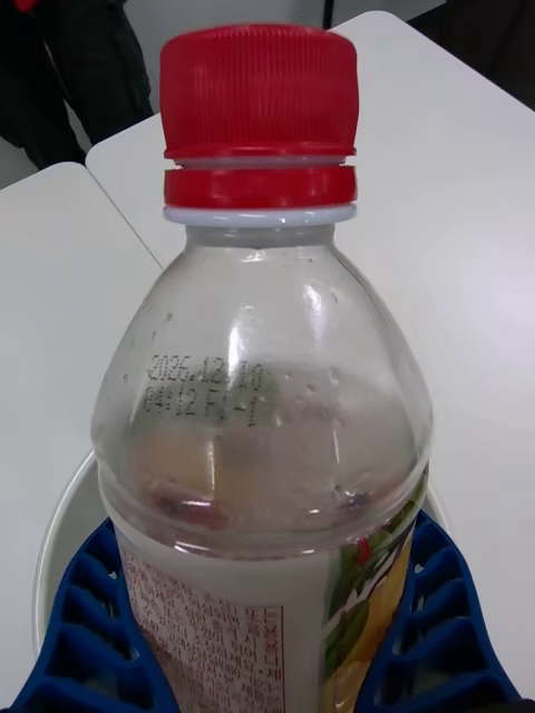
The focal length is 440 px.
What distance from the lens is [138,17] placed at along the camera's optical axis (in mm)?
1188

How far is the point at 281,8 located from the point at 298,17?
8.6 centimetres

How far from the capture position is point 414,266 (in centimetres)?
54.7

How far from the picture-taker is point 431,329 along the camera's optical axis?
513 mm

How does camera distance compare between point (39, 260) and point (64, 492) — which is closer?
point (64, 492)

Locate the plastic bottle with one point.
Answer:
(263,367)

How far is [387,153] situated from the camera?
62.5 centimetres

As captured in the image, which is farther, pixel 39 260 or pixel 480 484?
pixel 39 260

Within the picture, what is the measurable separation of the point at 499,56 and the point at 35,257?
1638 millimetres

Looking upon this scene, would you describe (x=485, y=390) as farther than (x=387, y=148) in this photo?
No

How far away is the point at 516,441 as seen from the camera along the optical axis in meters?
0.458

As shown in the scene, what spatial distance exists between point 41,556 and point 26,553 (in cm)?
25.5

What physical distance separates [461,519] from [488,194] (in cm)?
43.2

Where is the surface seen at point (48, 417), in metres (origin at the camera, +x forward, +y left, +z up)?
(0.482, 0.237, -0.063)

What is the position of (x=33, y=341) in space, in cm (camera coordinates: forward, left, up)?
(51.9, 27.3, 2.2)

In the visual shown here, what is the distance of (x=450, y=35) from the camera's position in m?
1.623

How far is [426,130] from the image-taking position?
2.105 ft

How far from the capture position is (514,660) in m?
0.379
